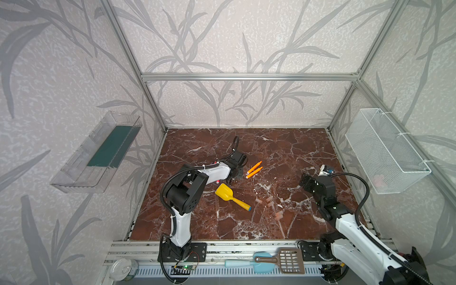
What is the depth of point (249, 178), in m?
0.99
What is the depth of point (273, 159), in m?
1.07
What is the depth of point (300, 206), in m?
0.89
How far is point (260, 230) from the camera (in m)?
0.81
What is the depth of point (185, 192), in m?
0.52
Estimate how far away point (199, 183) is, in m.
0.52
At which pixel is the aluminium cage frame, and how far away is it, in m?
(163, 125), 1.235 m
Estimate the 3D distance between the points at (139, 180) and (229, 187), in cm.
51.4
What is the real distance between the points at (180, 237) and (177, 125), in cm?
84.0
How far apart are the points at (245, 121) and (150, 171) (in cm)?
69.6
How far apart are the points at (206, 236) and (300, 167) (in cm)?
63.1
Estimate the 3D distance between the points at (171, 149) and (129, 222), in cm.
44.4
